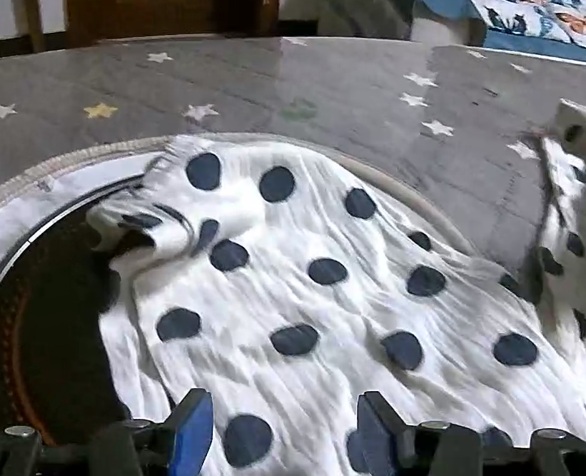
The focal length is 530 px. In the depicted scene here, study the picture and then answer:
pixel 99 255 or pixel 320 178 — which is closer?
pixel 99 255

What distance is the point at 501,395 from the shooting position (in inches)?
8.05

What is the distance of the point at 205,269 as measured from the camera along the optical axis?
25.2 cm

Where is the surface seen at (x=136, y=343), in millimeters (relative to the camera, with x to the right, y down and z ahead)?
(-66, 44, 214)

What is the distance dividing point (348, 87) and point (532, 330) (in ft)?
0.891

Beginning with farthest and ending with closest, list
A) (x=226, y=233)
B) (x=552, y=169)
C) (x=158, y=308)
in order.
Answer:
1. (x=552, y=169)
2. (x=226, y=233)
3. (x=158, y=308)

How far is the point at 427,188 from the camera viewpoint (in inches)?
12.84

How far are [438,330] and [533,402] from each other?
0.055 meters

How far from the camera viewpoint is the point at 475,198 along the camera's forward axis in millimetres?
324

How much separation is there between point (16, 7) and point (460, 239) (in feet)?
7.153

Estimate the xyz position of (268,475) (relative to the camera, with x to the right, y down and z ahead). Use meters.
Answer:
(-0.009, 0.084, 0.175)

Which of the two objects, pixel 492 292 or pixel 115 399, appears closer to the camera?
pixel 115 399

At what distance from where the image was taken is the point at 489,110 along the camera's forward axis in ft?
1.413

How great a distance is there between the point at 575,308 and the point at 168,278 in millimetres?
211

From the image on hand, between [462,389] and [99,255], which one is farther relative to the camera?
[99,255]

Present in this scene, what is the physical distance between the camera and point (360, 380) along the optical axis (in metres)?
0.209

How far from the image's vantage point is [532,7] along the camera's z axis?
1.874m

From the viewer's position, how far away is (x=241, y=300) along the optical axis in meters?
0.239

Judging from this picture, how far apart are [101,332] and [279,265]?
0.298 feet

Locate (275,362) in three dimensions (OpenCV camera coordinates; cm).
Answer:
(-0.7, 5.1, 21.3)

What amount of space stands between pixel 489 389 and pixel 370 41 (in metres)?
0.419

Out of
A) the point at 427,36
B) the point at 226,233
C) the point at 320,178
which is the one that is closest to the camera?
the point at 226,233

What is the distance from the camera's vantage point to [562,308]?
252mm
